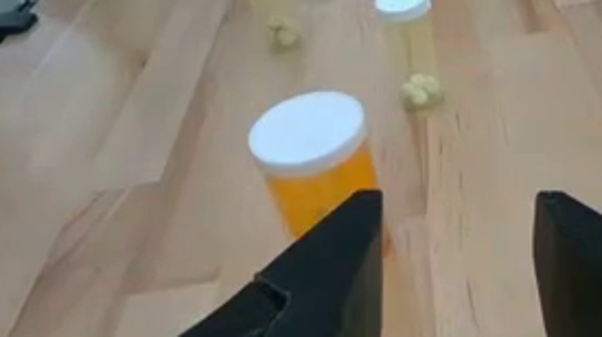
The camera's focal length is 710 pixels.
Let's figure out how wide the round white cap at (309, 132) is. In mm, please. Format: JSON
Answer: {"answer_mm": 43}
